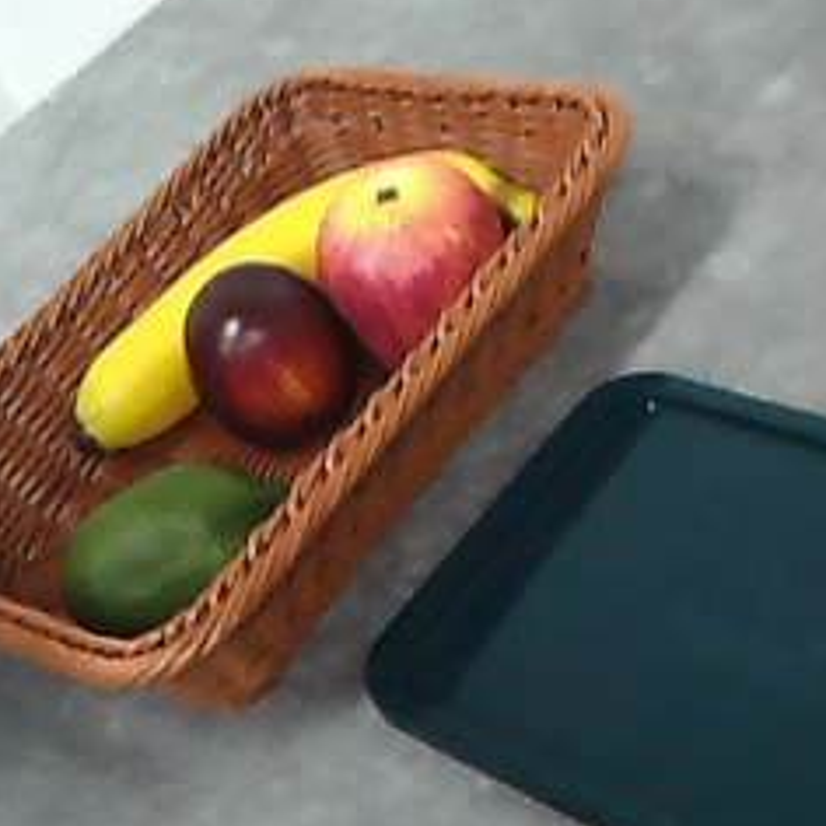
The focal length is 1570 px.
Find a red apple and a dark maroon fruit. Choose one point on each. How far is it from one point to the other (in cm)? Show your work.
Red apple: at (411, 250), depth ~ 54.8 cm
Dark maroon fruit: at (271, 348), depth ~ 55.5 cm
Gap across the image ~ 6.0 cm
Depth gap = 55.5 - 54.8 = 0.7 cm
Straight-line distance = sqrt(gap across the image**2 + depth gap**2) = sqrt(6.0**2 + 0.7**2) = 6.0 cm
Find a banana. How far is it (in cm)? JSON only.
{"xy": [141, 383], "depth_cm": 58.8}
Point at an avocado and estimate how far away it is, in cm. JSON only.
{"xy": [166, 544], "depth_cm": 50.6}
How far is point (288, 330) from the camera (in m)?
0.556
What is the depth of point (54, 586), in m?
0.589
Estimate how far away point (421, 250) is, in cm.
54.8
